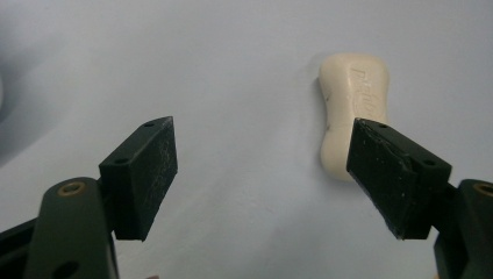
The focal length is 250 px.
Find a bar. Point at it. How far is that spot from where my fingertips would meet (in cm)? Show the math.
Where the fingertips would meet: at (257, 128), depth ~ 10.8 cm
Bar: at (351, 105), depth ~ 16.7 cm
Forward = object depth - fingertip depth = 16.7 - 10.8 = 5.9 cm
Right of the fingertips ~ 6.5 cm
Down from the fingertips ~ -1.8 cm
Straight-line distance = sqrt(forward**2 + right**2 + down**2) = sqrt(5.9**2 + 6.5**2 + (-1.8)**2) = 9.0 cm
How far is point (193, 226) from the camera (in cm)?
16.9
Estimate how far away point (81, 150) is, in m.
0.18
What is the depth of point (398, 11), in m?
0.22
